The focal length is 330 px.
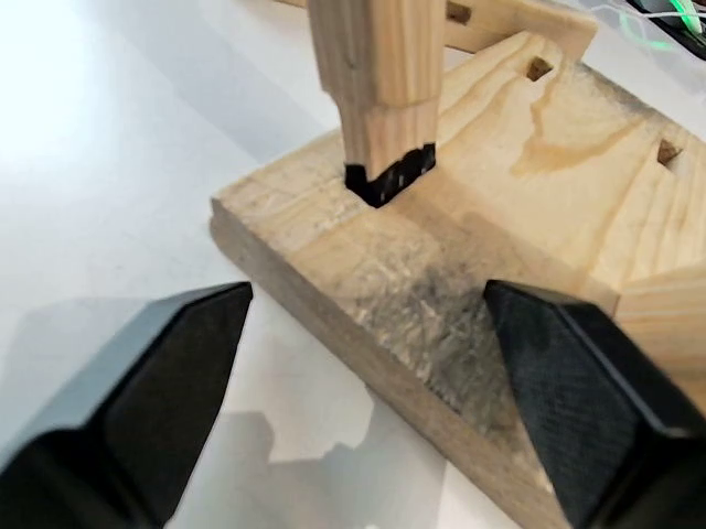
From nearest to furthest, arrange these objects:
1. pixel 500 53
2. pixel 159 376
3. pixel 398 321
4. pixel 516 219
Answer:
1. pixel 159 376
2. pixel 398 321
3. pixel 516 219
4. pixel 500 53

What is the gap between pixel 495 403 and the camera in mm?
88

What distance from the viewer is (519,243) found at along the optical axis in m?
0.12

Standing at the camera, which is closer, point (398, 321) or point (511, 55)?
point (398, 321)

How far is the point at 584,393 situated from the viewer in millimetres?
61

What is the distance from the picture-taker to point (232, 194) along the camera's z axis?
3.98 inches

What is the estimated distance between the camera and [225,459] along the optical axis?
0.318 ft

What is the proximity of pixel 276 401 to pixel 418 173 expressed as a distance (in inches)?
3.55

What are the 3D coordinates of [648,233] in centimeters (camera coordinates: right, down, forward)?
(11.4, -1.9, 13.2)

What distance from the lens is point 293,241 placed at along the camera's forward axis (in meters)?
0.10

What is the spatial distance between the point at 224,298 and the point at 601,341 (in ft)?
0.26

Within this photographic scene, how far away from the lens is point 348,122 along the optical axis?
9.9 centimetres

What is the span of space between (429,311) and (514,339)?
0.02 meters

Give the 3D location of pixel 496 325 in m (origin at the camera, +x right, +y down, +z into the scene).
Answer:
(0.038, 0.013, 0.092)

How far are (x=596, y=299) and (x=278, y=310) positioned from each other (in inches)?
4.24

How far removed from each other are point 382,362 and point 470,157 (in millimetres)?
88

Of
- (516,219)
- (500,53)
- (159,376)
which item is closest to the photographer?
(159,376)

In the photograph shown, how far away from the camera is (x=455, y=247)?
0.11m

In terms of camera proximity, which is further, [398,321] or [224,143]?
[224,143]

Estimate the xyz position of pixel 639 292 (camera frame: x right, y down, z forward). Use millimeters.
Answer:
(93, 4, 111)

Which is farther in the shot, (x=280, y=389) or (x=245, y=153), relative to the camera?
(x=245, y=153)

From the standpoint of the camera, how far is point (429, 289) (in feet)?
0.32

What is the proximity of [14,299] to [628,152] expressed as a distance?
0.25m
